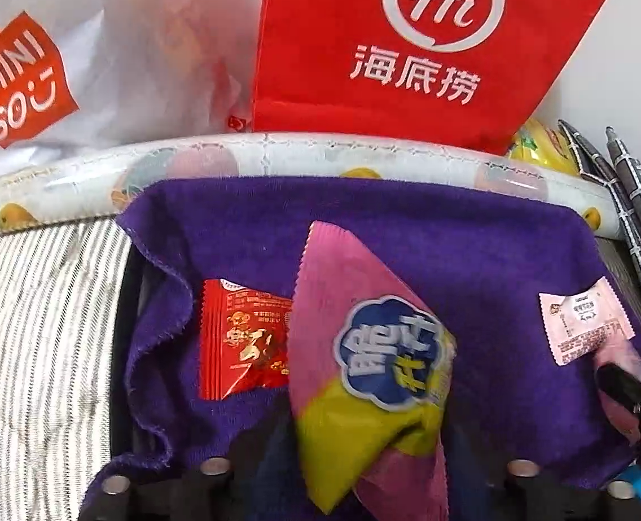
**Question:** Estimate how far from the lens the spot at pixel (581,181) is.
**Answer:** About 27.6 centimetres

**Question:** In the actual world, the spot at pixel (333,379) is how far from the spot at pixel (494,52)?
**Answer:** About 24.8 centimetres

**Question:** How far into the scene is the spot at pixel (558,263), counting from the camera?
**Answer:** About 23.8 centimetres

**Question:** How far is the spot at pixel (390,471) from where the picture was taken?
**Answer:** About 9.2 centimetres

